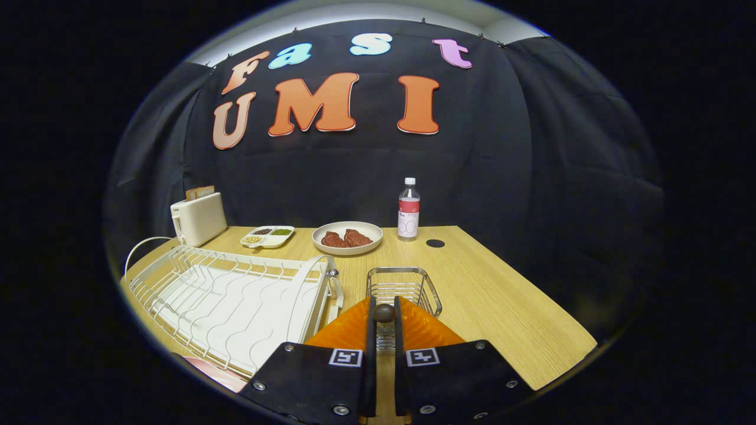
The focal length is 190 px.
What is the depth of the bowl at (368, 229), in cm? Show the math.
True size ≈ 18.9 cm
Edge pixels: (312, 238), (381, 238)
Size in pixels = 381 - 312 = 69 px
Distance = focal length * true size / size in pixels = 190 * 18.9 / 69 = 52.0 cm
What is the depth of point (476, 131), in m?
0.61
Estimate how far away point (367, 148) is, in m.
0.63
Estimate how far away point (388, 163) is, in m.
0.65
